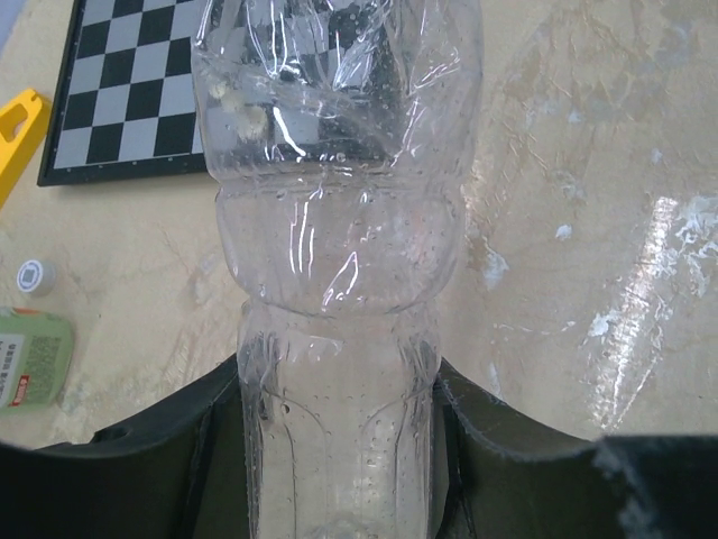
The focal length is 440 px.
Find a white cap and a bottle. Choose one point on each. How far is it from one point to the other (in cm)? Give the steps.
White cap: at (36, 275), depth: about 37.1 cm
Bottle: at (36, 339), depth: about 32.6 cm
Difference in the image plane: about 5.9 cm
Depth difference = 37.1 - 32.6 = 4.5 cm
Straight-line distance = sqrt(difference in the image plane^2 + depth difference^2) = sqrt(5.9^2 + 4.5^2) = 7.4 cm
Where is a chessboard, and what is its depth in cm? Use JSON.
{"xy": [123, 122], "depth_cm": 36.4}
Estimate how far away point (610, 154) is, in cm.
26.9
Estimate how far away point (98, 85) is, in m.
0.382
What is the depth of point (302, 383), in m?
0.087
